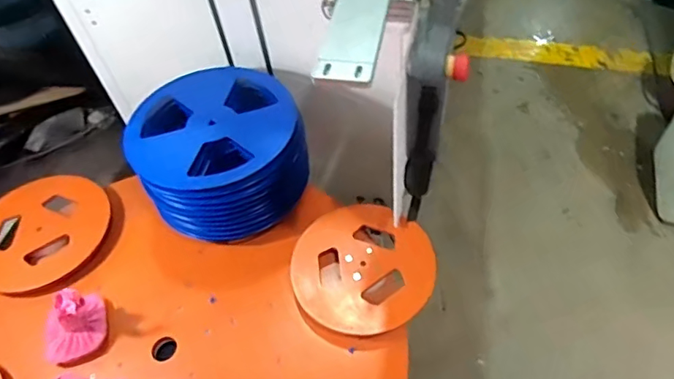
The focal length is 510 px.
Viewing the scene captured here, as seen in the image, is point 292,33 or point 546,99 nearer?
point 292,33

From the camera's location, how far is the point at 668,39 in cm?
187.7

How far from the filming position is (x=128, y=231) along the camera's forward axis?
3.618 ft

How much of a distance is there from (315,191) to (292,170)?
10.1 cm

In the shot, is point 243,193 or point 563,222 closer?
point 243,193

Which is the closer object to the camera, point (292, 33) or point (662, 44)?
point (292, 33)

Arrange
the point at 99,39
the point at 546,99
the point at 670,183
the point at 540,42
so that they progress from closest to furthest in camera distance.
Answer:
the point at 99,39 → the point at 670,183 → the point at 546,99 → the point at 540,42

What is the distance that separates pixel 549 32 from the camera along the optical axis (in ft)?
6.773

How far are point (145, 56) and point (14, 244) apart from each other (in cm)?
47.0

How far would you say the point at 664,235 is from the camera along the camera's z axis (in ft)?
4.777

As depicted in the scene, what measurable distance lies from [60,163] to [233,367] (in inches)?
51.40

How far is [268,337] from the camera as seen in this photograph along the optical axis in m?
0.939

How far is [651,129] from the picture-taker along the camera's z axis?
166.5cm

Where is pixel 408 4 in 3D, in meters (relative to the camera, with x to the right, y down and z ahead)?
(0.097, -0.249, 0.679)

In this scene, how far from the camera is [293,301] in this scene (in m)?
0.966

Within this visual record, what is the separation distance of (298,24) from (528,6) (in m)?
1.551

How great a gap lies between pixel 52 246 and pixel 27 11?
105.8 centimetres

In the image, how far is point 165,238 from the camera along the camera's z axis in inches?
42.97

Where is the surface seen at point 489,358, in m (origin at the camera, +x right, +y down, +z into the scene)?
(0.404, 0.447, 1.342)

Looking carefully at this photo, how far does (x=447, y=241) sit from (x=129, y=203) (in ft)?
2.834

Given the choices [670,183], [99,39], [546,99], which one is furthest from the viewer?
[546,99]

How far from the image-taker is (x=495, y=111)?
1.752 meters

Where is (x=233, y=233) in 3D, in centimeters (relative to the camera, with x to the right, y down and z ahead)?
(-20.3, 8.7, 103.5)
